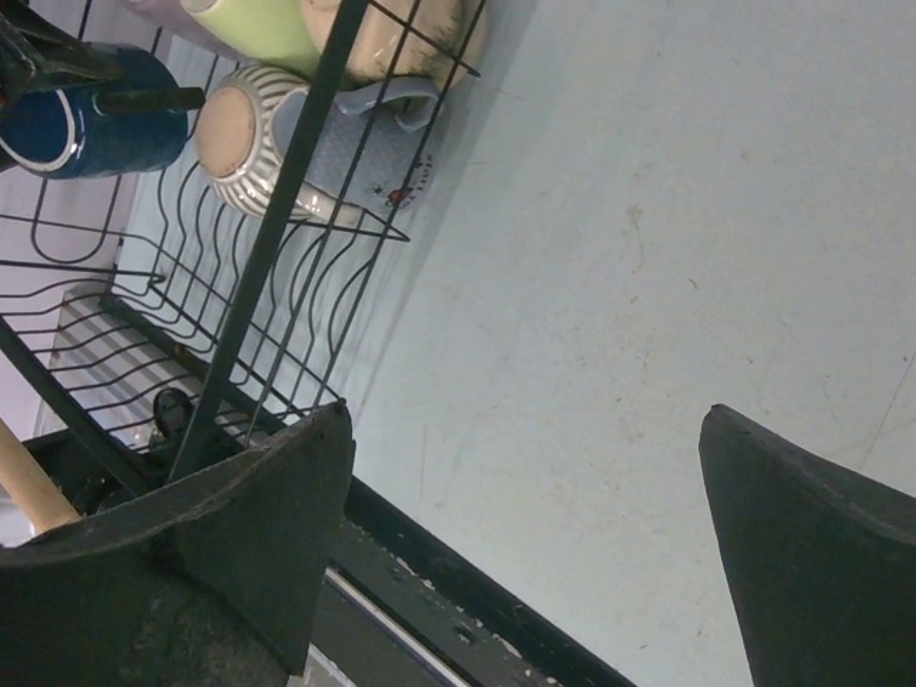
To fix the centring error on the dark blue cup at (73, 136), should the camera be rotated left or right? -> left
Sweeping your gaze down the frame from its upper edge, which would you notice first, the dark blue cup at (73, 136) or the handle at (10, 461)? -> the dark blue cup
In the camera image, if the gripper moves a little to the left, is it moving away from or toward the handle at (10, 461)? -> toward
